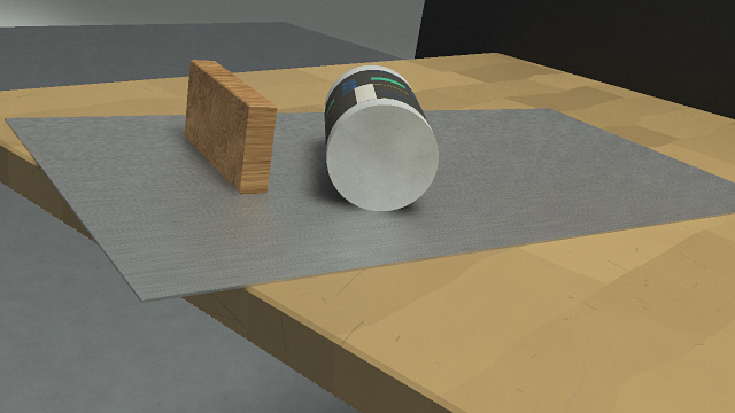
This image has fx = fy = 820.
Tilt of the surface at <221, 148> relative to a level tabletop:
90°
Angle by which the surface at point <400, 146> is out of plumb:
0°
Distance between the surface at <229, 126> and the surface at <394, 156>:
0.103 m
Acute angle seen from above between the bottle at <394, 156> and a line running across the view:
86°
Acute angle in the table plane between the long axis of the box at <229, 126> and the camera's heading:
33°
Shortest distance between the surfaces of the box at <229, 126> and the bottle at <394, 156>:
0.032 m
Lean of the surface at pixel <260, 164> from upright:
0°
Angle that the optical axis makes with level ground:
21°
